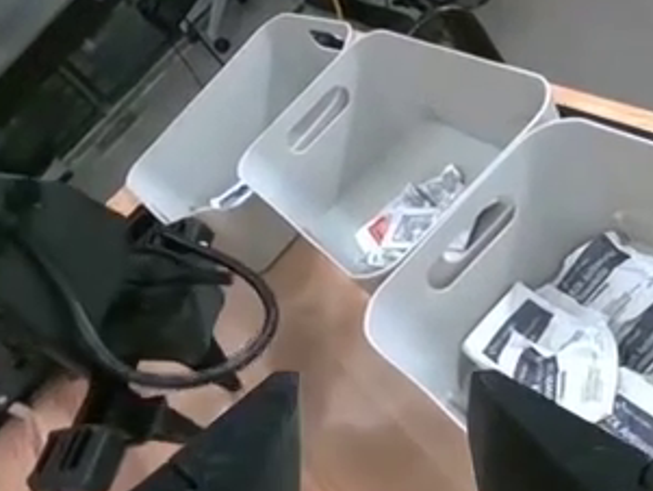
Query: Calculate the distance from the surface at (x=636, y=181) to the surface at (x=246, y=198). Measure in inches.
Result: Around 10.3 inches, point to point.
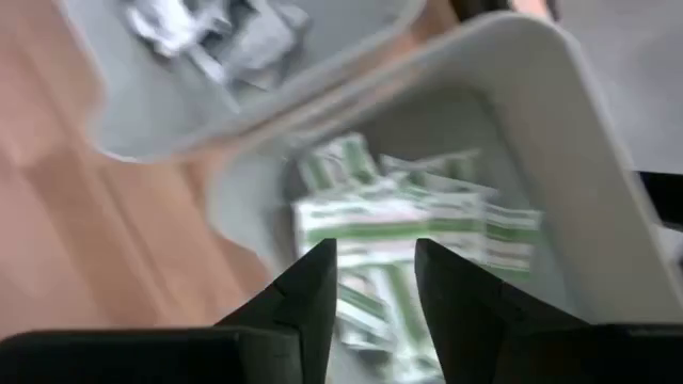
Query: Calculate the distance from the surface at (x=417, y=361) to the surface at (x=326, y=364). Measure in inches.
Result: Around 3.9 inches, point to point.
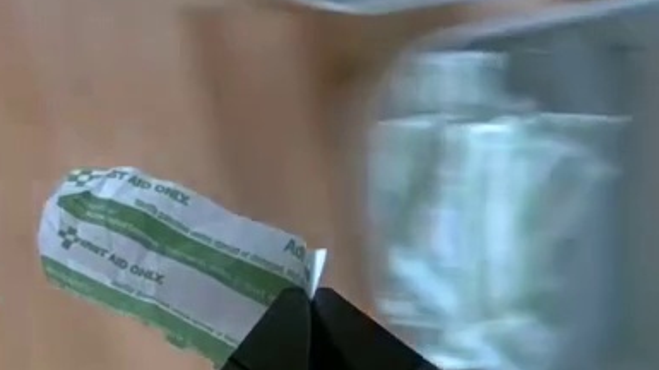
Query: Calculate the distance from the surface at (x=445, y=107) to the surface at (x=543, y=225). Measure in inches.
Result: Around 2.4 inches, point to point.
